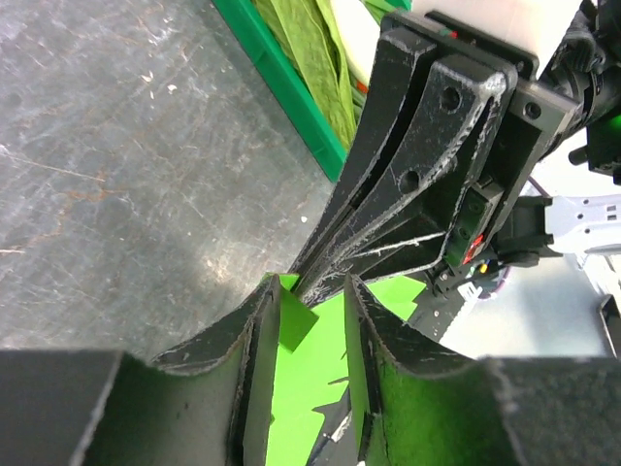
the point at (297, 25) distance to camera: 0.375 meters
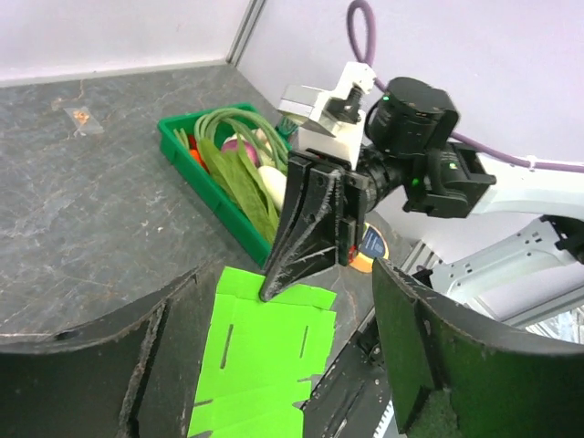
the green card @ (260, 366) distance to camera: 0.315 meters
